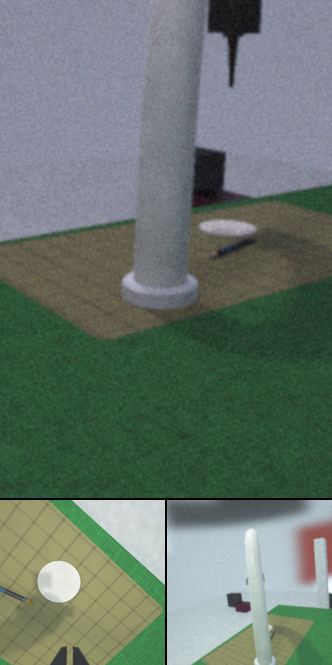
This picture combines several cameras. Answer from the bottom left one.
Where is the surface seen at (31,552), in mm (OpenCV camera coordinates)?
(-108, -62, 286)

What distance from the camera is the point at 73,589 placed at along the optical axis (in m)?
0.311

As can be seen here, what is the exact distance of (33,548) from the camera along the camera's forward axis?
0.935 feet

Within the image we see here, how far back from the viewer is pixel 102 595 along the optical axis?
32.7 centimetres

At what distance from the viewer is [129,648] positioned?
370 millimetres

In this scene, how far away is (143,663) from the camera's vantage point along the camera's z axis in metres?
0.386

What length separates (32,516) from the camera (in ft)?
0.886

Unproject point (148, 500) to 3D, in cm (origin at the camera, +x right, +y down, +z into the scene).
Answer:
(45.7, -56.7, 101.8)

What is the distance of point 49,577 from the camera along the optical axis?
29.9 centimetres

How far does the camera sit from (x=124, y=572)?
1.045 feet

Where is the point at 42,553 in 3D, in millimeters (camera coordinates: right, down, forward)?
(-85, -60, 290)

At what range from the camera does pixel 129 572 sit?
0.320 m
